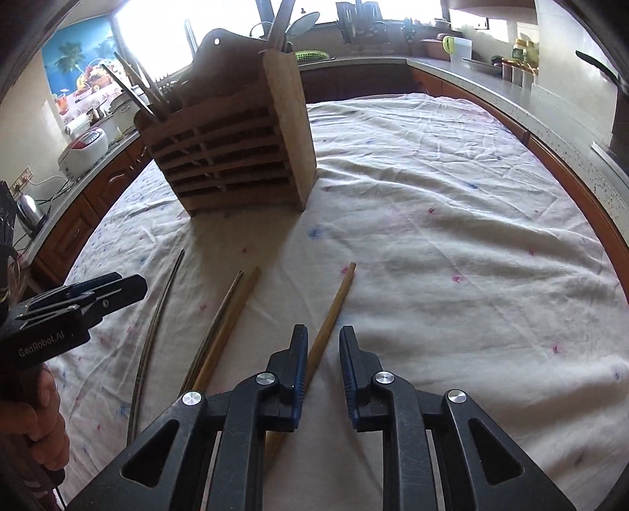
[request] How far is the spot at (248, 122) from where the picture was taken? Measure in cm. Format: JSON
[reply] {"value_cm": 14.5}
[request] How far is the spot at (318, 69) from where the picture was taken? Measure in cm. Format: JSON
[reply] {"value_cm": 86.1}
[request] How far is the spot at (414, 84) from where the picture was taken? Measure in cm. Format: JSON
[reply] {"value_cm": 78.9}
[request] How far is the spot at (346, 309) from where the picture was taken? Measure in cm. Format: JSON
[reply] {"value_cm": 14.3}
